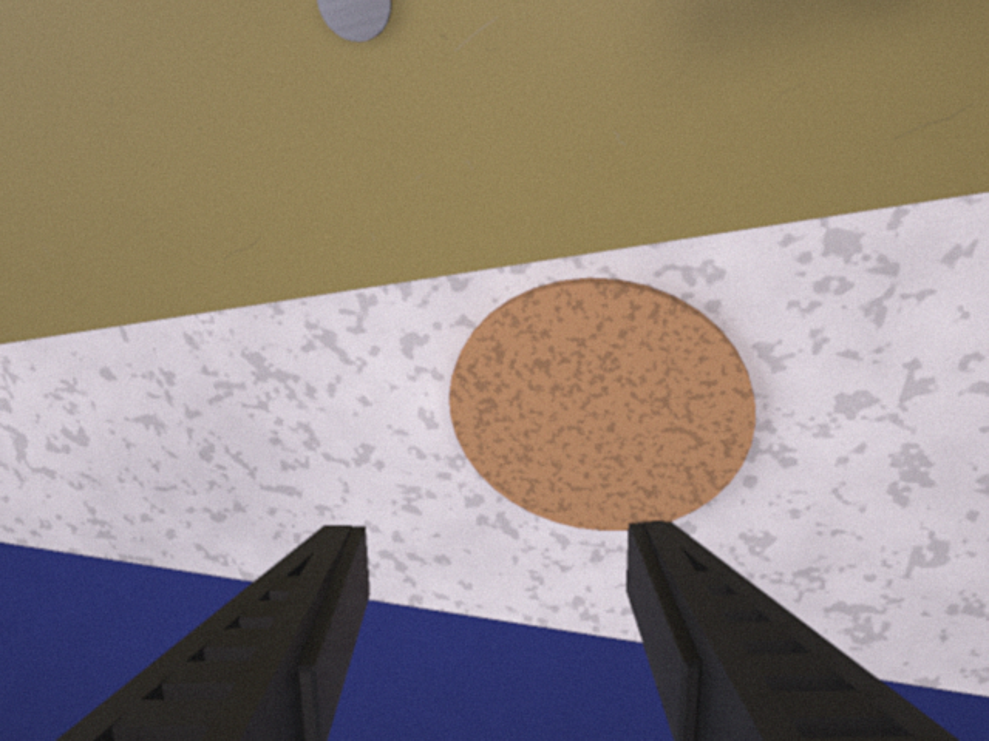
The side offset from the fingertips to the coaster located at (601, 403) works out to 1.3 inches right.
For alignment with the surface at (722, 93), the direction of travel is right.
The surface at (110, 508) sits 10.3 inches from the gripper's fingertips.
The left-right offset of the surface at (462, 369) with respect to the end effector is 0.4 inches left.
